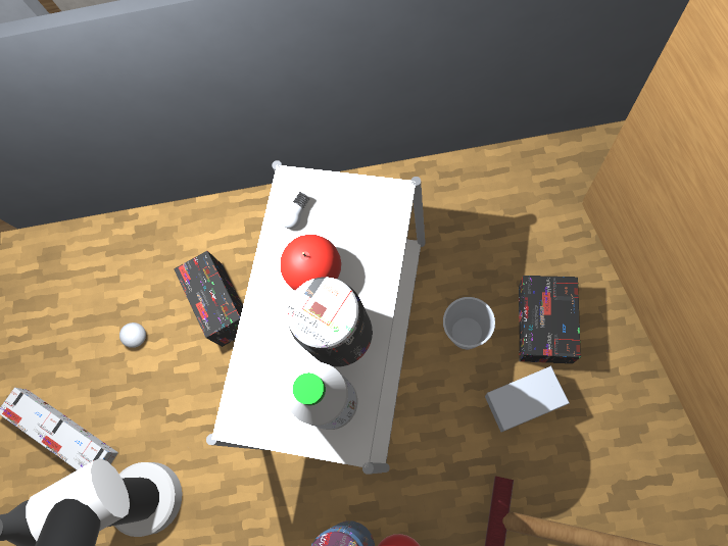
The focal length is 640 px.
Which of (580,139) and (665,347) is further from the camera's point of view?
(580,139)

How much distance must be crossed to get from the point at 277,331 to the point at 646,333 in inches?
22.00

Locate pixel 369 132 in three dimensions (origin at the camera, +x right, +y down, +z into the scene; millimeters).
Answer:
(8, -232, 1041)

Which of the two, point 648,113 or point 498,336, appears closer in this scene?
point 648,113

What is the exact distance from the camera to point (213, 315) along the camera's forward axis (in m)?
0.957

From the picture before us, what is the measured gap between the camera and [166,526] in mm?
943

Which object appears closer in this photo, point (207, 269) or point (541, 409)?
point (541, 409)

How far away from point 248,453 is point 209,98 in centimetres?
52.6

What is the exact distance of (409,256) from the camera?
40.09 inches

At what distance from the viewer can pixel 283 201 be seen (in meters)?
0.820

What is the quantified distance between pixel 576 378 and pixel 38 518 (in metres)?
0.732

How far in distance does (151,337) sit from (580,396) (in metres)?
0.678

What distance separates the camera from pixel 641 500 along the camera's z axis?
88.6cm

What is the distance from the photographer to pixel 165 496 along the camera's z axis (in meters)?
0.929

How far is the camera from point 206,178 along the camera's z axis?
1.113 meters

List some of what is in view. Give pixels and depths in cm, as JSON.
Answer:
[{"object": "jar", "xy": [330, 321], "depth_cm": 64.7}, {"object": "box", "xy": [548, 319], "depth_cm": 91.3}]

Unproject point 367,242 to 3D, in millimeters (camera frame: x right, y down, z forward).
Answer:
(4, -38, 791)

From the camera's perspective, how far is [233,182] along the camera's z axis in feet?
3.745
